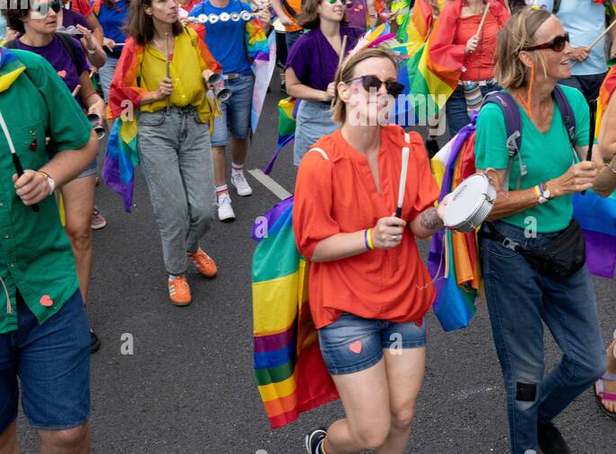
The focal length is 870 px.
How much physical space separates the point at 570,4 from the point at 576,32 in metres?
0.23

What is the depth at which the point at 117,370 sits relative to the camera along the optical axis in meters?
5.25

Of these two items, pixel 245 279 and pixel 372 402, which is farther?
pixel 245 279

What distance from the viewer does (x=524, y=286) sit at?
3.48 m

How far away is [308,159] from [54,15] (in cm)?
304

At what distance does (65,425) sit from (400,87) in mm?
1728

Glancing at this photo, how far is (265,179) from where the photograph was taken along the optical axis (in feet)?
28.5

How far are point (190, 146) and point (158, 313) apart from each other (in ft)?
3.72

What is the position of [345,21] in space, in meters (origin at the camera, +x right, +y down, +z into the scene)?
(0.26, -1.46, 6.11)

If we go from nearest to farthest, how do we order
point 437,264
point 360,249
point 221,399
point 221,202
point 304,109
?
point 360,249
point 437,264
point 221,399
point 304,109
point 221,202

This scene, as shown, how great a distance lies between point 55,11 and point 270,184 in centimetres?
323

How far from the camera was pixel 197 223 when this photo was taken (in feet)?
20.2

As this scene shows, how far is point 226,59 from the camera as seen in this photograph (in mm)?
7529

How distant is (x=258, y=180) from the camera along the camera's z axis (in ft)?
28.7

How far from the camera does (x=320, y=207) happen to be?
3217 millimetres

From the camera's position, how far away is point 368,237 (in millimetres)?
3122

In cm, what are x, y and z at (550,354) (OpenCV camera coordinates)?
(139, 73, 496)

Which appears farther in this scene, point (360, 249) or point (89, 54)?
point (89, 54)

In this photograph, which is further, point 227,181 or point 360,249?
point 227,181

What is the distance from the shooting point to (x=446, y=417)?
441 cm

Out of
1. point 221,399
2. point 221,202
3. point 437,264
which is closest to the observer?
point 437,264

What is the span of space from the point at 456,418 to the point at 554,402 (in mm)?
739

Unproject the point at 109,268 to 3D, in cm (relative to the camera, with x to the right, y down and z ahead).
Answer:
(-149, 31, 684)
